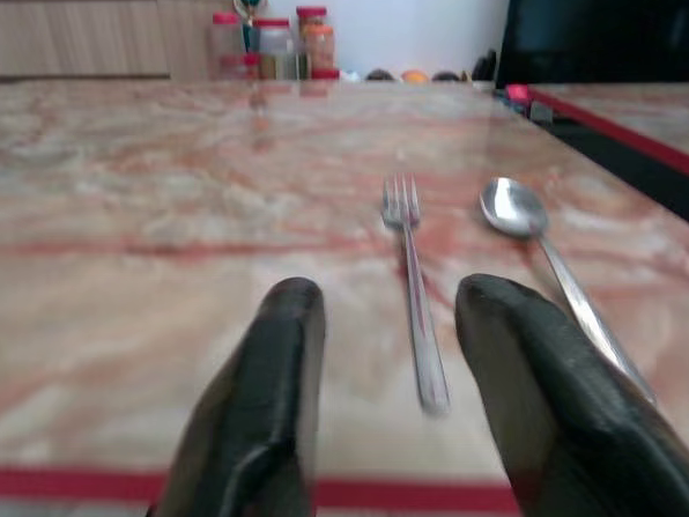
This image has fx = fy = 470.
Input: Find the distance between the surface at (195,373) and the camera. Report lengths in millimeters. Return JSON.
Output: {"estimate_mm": 191}
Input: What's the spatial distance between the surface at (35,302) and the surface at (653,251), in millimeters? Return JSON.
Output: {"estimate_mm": 348}
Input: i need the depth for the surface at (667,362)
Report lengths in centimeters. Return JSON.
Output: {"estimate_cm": 19.9}
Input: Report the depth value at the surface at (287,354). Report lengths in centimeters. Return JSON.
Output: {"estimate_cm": 6.7}
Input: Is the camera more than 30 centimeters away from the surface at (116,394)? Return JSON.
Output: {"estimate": false}
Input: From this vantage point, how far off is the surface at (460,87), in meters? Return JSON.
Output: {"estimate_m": 0.885}
